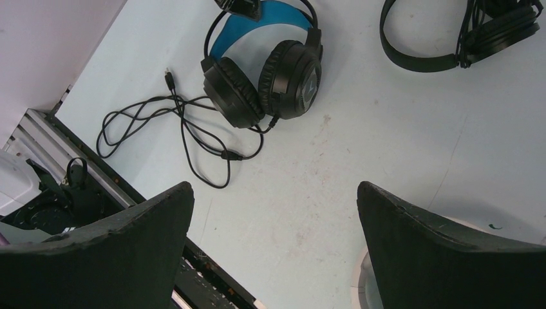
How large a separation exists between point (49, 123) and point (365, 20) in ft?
2.148

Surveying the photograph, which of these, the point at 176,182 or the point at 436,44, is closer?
the point at 436,44

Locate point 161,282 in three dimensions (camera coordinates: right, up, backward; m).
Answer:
(-0.045, -0.051, -0.109)

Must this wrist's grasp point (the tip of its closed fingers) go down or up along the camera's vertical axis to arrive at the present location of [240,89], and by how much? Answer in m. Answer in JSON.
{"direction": "up", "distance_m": 0.099}

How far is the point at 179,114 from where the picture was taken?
1.543 ft

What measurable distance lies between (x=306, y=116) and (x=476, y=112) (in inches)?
8.54

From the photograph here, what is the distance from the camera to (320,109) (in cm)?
40.6

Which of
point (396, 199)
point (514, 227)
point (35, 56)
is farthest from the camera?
point (35, 56)

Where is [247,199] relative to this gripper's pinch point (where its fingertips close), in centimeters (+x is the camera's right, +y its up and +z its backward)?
(-4.1, -4.8, -26.5)

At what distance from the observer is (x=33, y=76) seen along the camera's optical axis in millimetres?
578

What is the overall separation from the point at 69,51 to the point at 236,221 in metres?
0.549

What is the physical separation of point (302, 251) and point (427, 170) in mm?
194

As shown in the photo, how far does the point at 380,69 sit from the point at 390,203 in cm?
33.2

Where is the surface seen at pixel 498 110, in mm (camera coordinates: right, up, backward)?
(275, 55, -337)

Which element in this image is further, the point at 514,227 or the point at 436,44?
the point at 436,44

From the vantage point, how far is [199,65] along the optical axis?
485 millimetres

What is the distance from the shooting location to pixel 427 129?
1.175 feet

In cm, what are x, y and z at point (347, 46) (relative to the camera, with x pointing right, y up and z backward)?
(10.7, 16.1, -41.1)

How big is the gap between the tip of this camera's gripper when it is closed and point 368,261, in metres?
0.231

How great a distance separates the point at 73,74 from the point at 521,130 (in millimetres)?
836

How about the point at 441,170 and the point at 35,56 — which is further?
the point at 35,56

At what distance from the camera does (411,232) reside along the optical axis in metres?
0.089

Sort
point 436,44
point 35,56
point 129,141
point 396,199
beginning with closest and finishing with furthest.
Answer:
point 396,199 → point 436,44 → point 129,141 → point 35,56

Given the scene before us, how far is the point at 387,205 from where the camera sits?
10.8cm

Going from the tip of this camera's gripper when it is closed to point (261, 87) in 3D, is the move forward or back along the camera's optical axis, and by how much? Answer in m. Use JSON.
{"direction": "forward", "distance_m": 0.191}

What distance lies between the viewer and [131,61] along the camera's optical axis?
1.757ft

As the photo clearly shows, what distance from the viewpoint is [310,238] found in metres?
0.378
